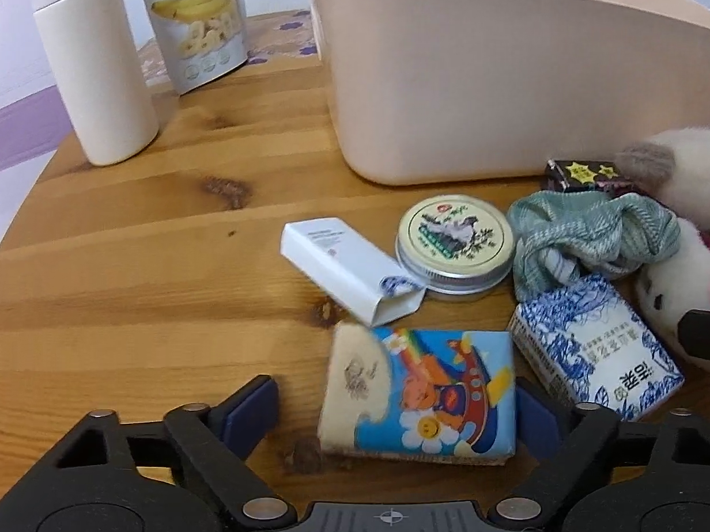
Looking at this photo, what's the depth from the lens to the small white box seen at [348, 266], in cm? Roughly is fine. 17
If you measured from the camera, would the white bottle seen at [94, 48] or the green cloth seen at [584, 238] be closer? green cloth
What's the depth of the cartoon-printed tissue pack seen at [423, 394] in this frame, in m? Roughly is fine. 0.14
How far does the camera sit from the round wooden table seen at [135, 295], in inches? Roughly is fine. 7
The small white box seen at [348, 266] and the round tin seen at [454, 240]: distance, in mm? 48
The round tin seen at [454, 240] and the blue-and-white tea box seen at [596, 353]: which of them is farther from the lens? round tin
